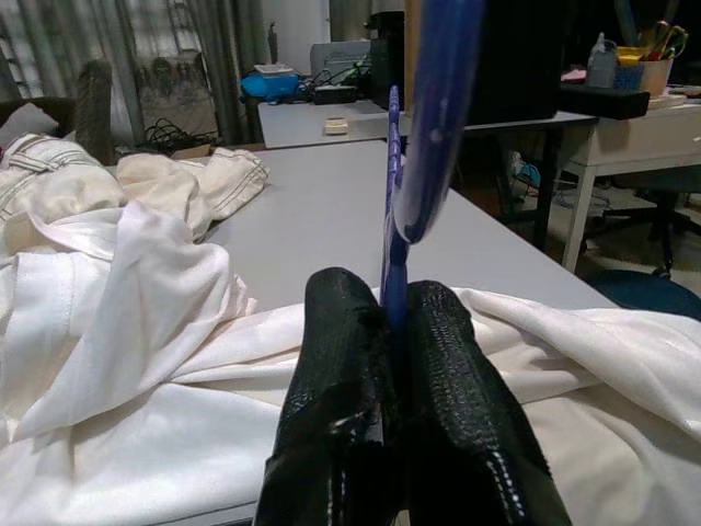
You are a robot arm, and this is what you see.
(1) Determine whether the surface at x=569, y=121 or the surface at x=231, y=507 is closer to the camera. Answer in JSON.
Solution: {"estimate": "surface at x=231, y=507"}
(2) Determine whether the surface at x=397, y=218 or the surface at x=597, y=436 is closer to the camera. Answer in JSON.
Solution: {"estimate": "surface at x=397, y=218"}
(3) Determine whether the surface at x=157, y=411 or the surface at x=629, y=151 is closer to the camera. Answer in JSON.
Solution: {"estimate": "surface at x=157, y=411"}
